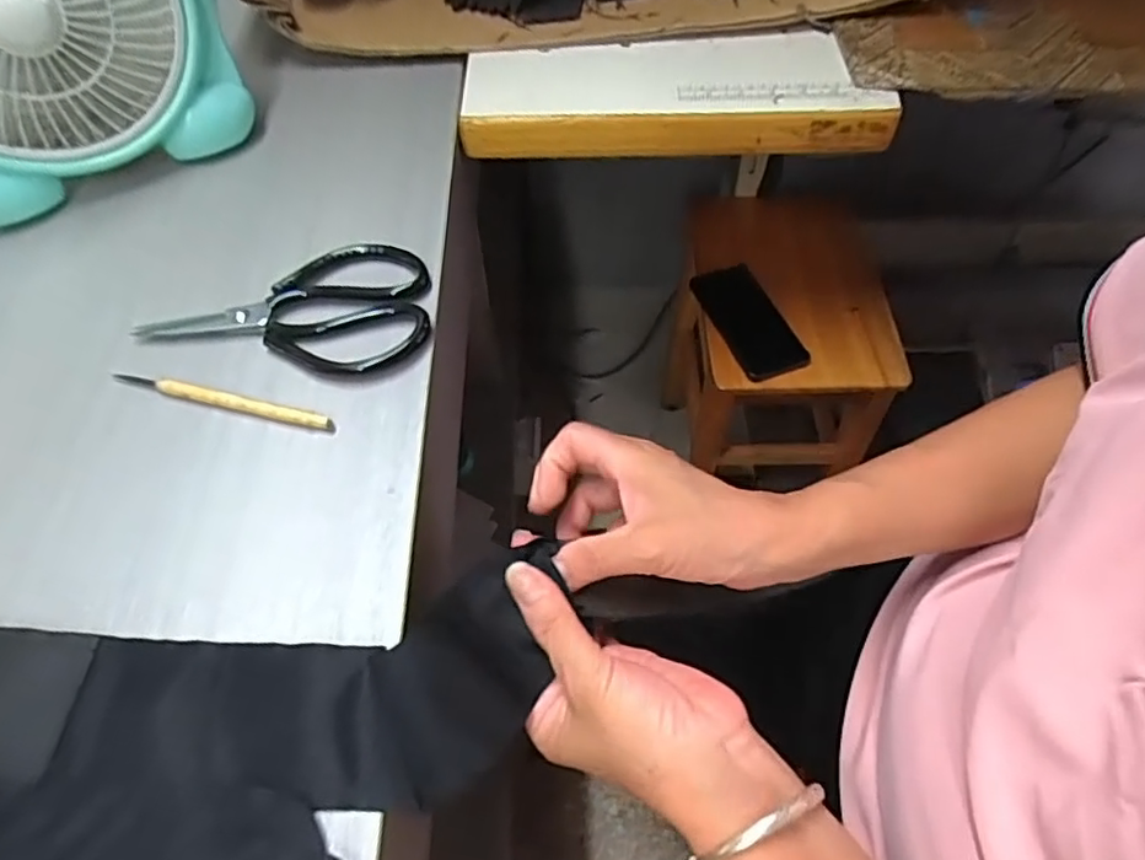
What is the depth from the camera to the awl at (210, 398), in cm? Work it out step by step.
Opposite edges: (112, 374), (335, 426)
True size parallel to the image plane ≈ 13.8 cm
Apparent size = √((335 − 112)² + (426 − 374)²) = 229 px
Focal length ≈ 740 px
Distance from the camera = focal length × true size ÷ apparent size = 740 × 13.8 ÷ 229 = 44.6 cm
